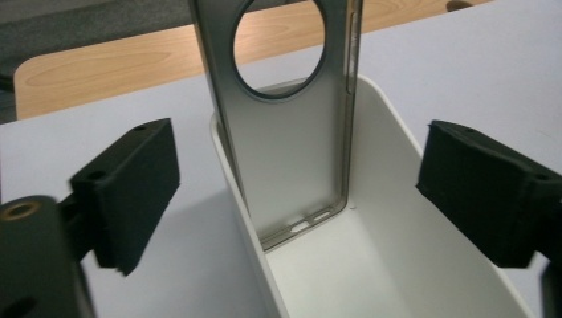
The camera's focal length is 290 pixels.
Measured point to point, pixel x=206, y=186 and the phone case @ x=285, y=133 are 9.4 cm apart.
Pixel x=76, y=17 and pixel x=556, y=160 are 156.3 cm apart.
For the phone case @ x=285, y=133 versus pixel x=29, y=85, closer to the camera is the phone case @ x=285, y=133.
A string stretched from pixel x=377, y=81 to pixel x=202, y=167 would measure 19.5 cm.
